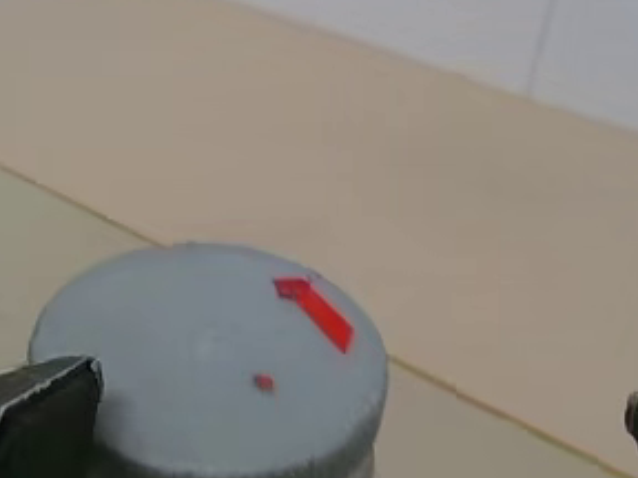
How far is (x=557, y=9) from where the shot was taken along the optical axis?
673 millimetres

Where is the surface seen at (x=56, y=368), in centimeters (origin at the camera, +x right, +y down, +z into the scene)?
(-2.7, 1.3, 9.0)

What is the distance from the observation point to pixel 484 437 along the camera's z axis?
1.058 feet

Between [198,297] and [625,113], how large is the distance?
1.978ft

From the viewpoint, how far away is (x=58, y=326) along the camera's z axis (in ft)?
0.382

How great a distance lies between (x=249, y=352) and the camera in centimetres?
11.5

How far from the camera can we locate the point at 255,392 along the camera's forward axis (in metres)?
0.112

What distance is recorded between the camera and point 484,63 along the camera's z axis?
28.01 inches

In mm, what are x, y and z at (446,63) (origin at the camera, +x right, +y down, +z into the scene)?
(103, -142, 729)

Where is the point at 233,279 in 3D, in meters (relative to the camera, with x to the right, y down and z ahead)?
(-0.012, 0.006, 0.127)

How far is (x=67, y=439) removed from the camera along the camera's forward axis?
3.35 inches

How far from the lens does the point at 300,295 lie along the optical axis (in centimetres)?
12.5

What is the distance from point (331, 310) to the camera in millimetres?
123

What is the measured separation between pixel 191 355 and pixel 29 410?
3.8 centimetres
